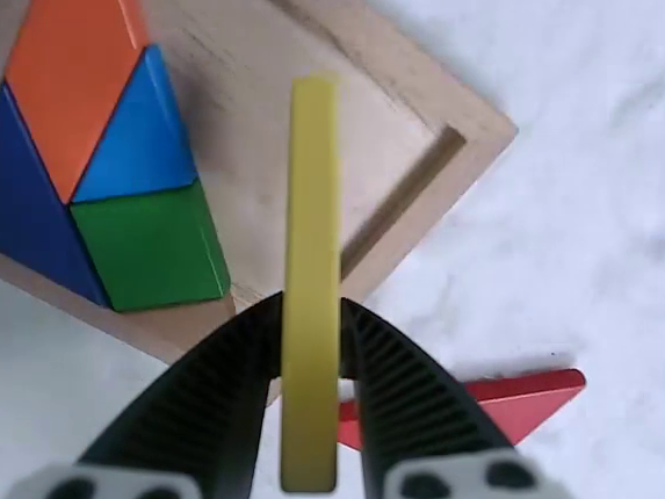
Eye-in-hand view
direct distance the point at (593, 391)–the square wooden tray at pixel (423, 123): 11.6 cm
the square wooden tray at pixel (423, 123) depth (from camera): 14.1 cm
Distance (the point at (14, 448), the point at (194, 122)): 15.6 cm
estimated 3D distance, the point at (240, 14) to the point at (587, 37): 8.6 cm
depth reading for the point at (240, 14): 13.0 cm
camera-to-point at (587, 37) distance: 12.9 cm
